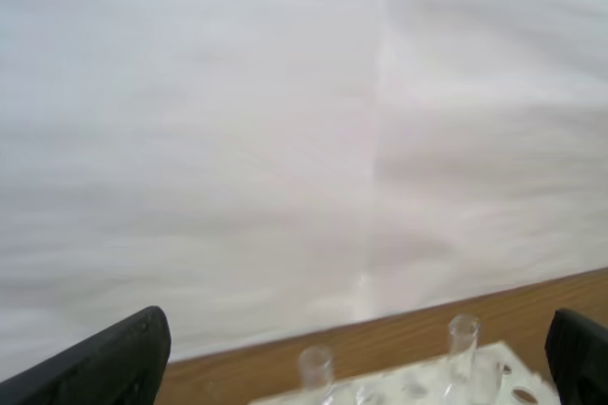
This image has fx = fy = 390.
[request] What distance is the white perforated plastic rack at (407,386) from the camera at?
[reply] Approx. 33.9 centimetres.
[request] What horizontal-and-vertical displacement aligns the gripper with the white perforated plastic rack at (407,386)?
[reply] Right: 3.5 centimetres, down: 23.0 centimetres.
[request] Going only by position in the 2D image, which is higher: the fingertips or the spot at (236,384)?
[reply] The fingertips.
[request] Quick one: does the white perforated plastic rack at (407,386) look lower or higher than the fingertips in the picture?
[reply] Lower.
